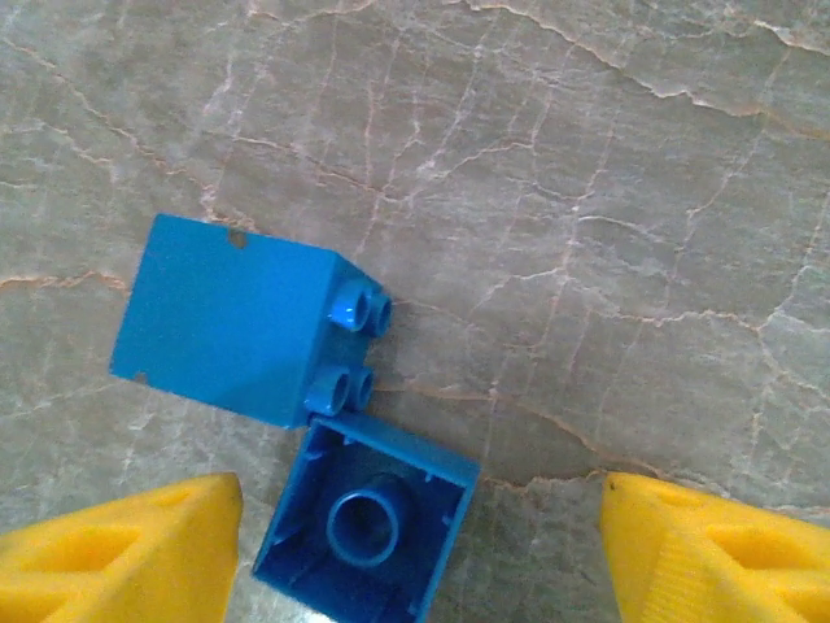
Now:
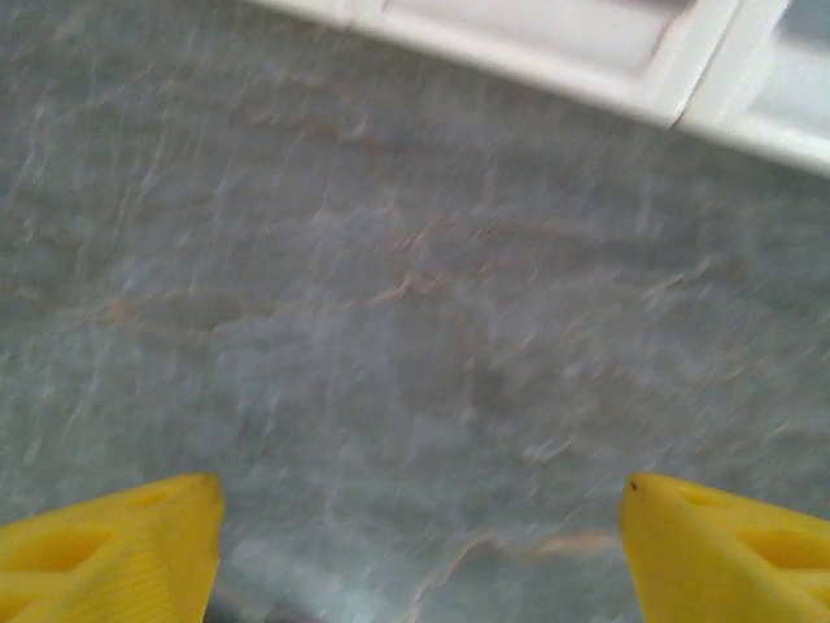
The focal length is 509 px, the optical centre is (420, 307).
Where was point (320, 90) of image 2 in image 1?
[811, 60]
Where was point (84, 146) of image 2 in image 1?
[322, 80]
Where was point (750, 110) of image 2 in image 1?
out of view
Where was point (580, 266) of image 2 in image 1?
out of view
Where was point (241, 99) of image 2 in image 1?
[635, 49]
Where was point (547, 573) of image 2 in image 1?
out of view
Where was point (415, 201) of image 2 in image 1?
out of view
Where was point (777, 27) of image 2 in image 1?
out of view
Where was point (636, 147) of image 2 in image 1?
out of view
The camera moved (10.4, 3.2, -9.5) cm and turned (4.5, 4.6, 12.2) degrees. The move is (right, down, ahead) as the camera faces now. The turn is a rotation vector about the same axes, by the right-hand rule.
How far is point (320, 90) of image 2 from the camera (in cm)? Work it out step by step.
In image 1: (811, 60)
Lens distortion: small
With the camera's turn undone = (811, 60) rotated by (-4.5, -4.6, -12.2) degrees = (687, 53)
Disparity in x = 687 - 320 = 367 px
Pixels from centre = 687 - 420 = 267 px
Depth = (focal length * move right - pixels from centre * move ahead) / disparity = (509 * 10.4 - 267 * (-9.5)) / 367 = (5293.6 - (-2536.5)) / 367 = 7830.1 / 367 = 21.3 cm
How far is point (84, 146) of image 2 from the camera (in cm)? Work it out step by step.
In image 1: (322, 80)
Lens distortion: small
With the camera's turn undone = (322, 80) rotated by (-4.5, -4.6, -12.2) degrees = (241, 151)
Disparity in x = 241 - 84 = 157 px
Pixels from centre = 241 - 420 = -179 px
Depth = (focal length * move right - pixels from centre * move ahead) / disparity = (509 * 10.4 - (-179) * (-9.5)) / 157 = (5293.6 - 1700.5) / 157 = 3593.1 / 157 = 22.9 cm
